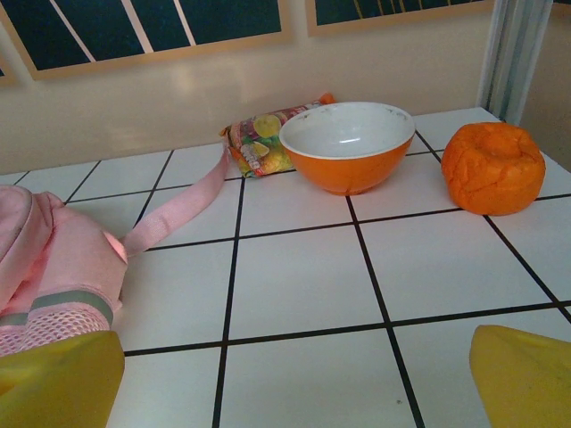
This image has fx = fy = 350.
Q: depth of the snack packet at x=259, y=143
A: Looks like 37.5 centimeters.
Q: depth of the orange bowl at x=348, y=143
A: Looks like 34.5 centimeters.
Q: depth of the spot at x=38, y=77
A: Looks like 43.6 centimeters.
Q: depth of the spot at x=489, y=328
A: Looks like 8.5 centimeters.
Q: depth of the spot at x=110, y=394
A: Looks like 8.9 centimeters.
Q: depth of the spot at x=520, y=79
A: Looks like 42.3 centimeters.
